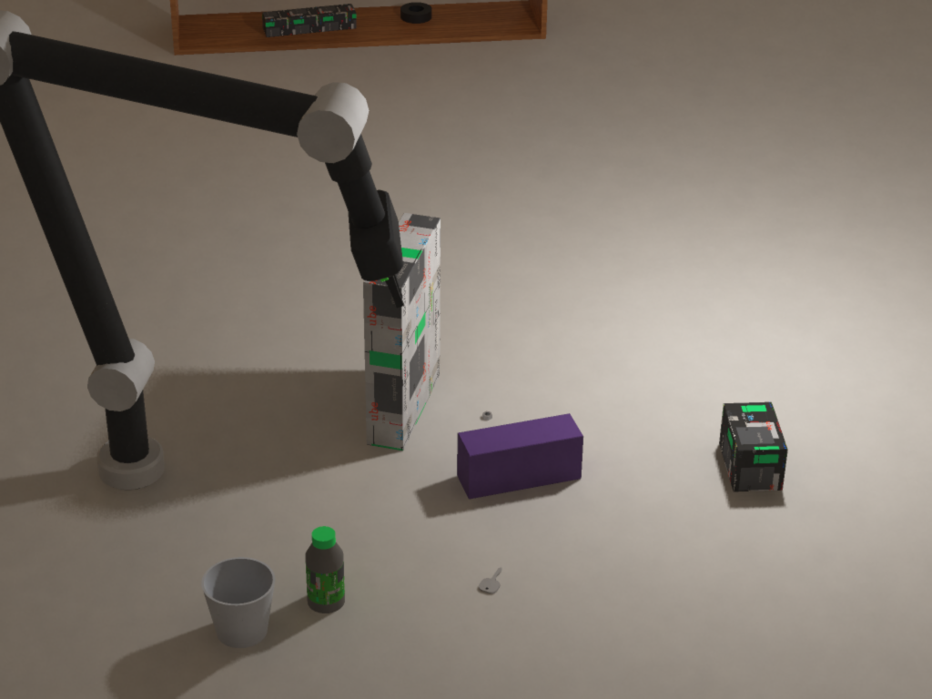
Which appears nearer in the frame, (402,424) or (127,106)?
(402,424)

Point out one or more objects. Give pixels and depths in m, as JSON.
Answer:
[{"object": "box", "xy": [403, 337], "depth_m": 2.653}, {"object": "bottle", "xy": [325, 572], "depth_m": 2.427}]

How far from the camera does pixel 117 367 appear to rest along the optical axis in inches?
101.13

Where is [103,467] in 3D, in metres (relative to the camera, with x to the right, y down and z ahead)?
(-0.504, 0.164, 2.663)

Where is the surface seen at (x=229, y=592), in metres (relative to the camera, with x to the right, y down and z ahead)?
(-0.301, 0.309, 2.441)

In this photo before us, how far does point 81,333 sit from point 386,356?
591mm

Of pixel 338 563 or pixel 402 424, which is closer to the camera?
pixel 338 563

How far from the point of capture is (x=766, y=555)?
2571 millimetres

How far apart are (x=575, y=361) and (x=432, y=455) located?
324 millimetres

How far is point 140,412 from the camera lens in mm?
2635

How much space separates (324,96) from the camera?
7.505 ft

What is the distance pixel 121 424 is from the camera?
262.9 centimetres

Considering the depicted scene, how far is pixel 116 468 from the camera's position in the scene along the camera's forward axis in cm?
265.6

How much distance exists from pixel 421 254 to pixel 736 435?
50.7 centimetres

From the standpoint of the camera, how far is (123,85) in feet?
7.603

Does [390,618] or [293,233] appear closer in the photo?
[390,618]

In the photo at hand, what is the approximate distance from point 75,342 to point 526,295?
719 mm

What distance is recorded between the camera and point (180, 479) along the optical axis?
2.694m
